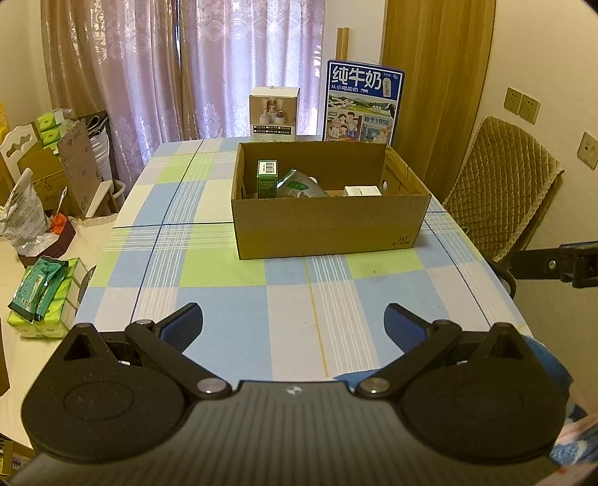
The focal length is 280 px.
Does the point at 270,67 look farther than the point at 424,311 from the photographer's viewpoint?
Yes

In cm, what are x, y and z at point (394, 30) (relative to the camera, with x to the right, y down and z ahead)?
(32.9, -68.4, 68.7)

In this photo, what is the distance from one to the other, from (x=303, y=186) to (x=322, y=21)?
138.7 cm

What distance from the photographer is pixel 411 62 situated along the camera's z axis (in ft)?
2.517

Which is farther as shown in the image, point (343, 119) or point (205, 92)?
point (205, 92)

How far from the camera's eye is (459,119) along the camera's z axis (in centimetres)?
93.7

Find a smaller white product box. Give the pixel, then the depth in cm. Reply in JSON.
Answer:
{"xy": [275, 114], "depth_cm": 71.4}

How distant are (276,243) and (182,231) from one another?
0.692ft

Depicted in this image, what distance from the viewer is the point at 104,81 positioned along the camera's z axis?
48.10 inches

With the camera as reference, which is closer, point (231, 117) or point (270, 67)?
point (270, 67)

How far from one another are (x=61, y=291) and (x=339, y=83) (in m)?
1.015

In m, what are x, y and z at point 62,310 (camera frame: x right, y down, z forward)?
(-0.632, 0.196, 0.544)

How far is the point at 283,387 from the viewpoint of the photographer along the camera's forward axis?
0.193ft

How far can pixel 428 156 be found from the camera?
3.417 ft

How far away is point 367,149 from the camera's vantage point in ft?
1.925

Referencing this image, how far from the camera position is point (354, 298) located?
42.7 cm

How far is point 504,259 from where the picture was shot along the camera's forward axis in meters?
0.794

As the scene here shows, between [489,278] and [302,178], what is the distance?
1.421ft
